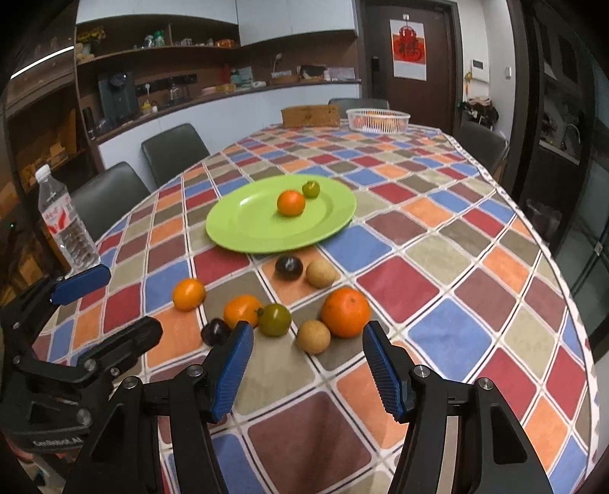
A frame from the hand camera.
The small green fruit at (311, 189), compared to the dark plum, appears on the right side in the image.
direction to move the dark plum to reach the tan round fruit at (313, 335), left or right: right
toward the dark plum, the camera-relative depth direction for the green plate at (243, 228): closer
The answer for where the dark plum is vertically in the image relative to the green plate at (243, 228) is down.
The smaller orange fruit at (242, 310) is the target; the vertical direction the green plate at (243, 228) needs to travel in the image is down.
